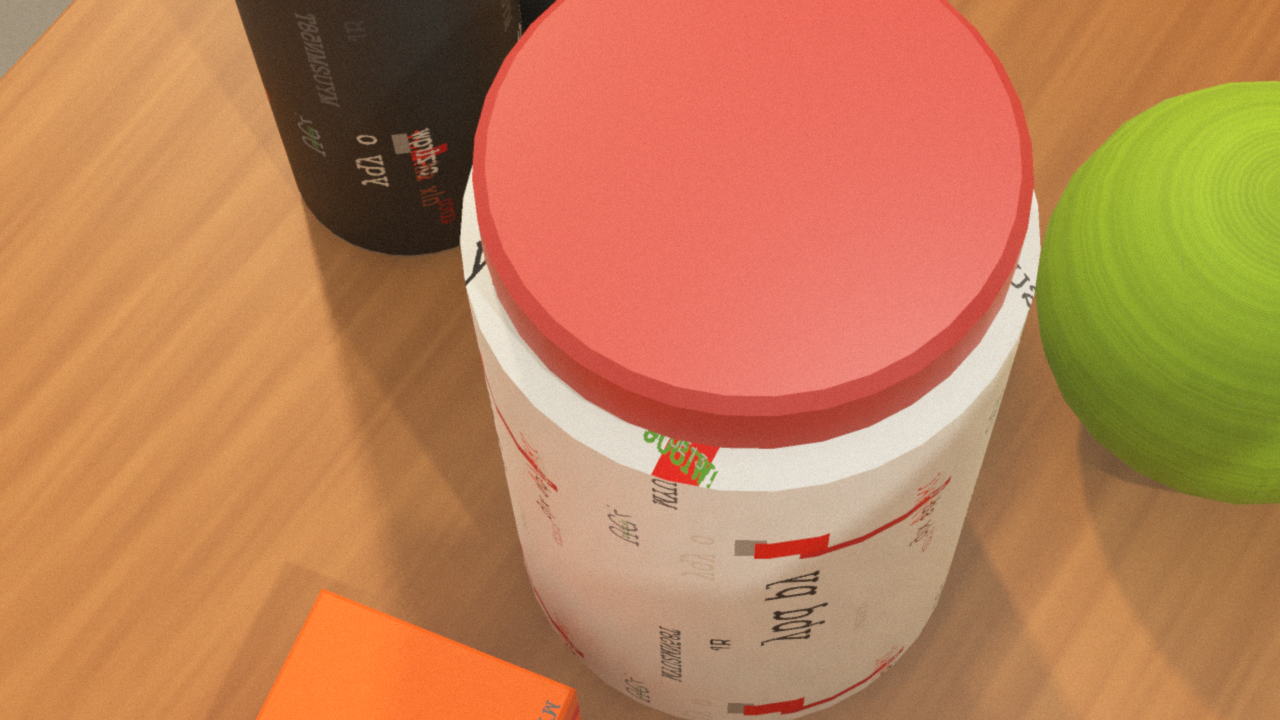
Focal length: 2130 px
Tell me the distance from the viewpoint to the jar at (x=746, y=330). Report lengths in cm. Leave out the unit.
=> 28.6
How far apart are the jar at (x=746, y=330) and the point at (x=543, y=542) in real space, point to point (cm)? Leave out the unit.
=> 9.1
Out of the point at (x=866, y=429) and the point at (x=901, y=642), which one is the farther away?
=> point at (x=901, y=642)
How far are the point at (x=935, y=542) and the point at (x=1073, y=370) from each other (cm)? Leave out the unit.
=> 5.8
